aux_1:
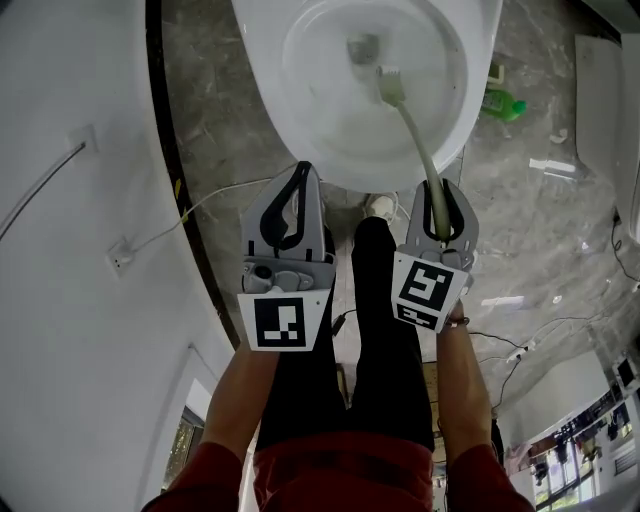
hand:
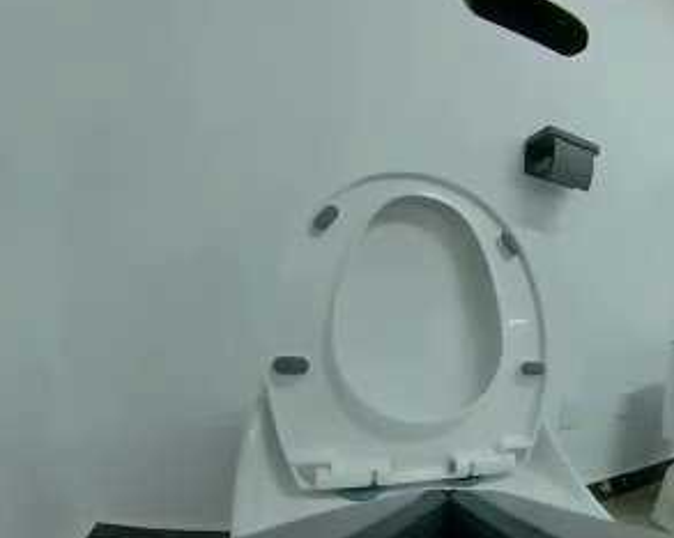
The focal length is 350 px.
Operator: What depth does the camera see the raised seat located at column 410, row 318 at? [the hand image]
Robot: Roughly 42.9cm.
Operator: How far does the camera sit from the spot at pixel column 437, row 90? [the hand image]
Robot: Maybe 78.8cm.
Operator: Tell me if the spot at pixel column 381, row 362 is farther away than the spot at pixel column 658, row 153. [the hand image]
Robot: no
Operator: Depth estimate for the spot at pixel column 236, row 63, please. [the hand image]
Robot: The spot at pixel column 236, row 63 sits about 76.1cm away.
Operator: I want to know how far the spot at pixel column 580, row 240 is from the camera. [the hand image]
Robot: I'd say 78.6cm.
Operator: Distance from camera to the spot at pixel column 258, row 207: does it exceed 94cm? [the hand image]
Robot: no
